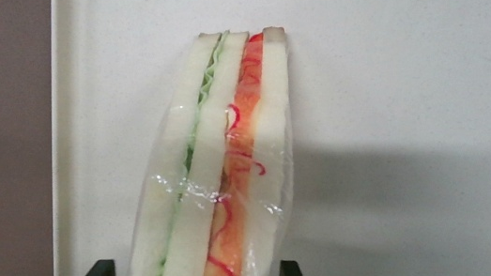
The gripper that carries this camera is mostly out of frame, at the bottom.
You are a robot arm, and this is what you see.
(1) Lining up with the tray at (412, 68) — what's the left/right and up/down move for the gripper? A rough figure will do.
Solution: 4 in to the right and 4 in up
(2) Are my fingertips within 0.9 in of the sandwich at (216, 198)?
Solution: No
